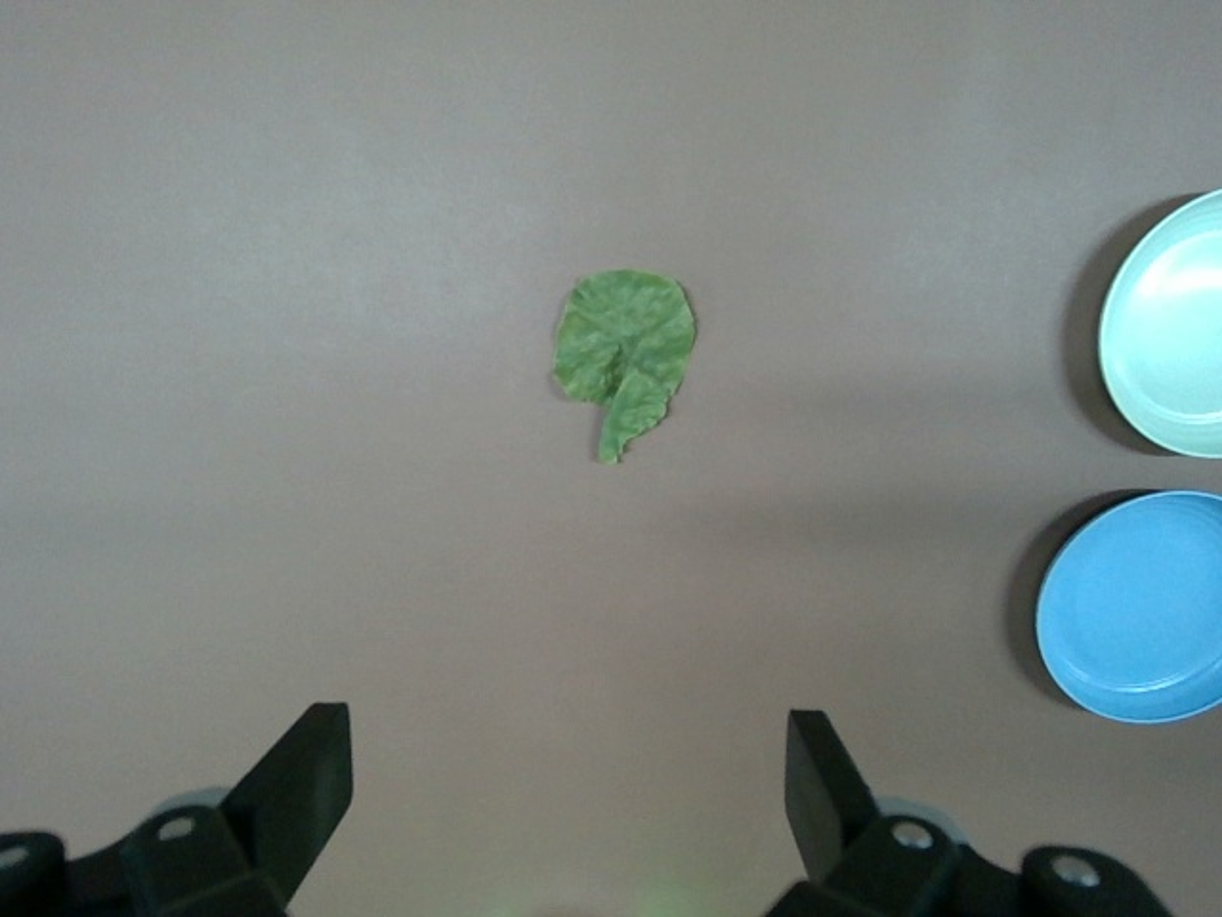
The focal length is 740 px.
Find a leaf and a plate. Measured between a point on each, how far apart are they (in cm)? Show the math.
Leaf: pixel (625, 335), depth ≈ 56.9 cm
Plate: pixel (1131, 597), depth ≈ 59.9 cm
Offset across the image ≈ 46.3 cm
Depth offset = 59.9 − 56.9 = 3.0 cm
Distance = √(offset across the image² + depth offset²) = √(46.3² + 3.0²) = 46.4 cm
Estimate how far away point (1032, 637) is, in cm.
61.6
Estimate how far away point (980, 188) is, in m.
0.548
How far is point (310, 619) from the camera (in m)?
0.621
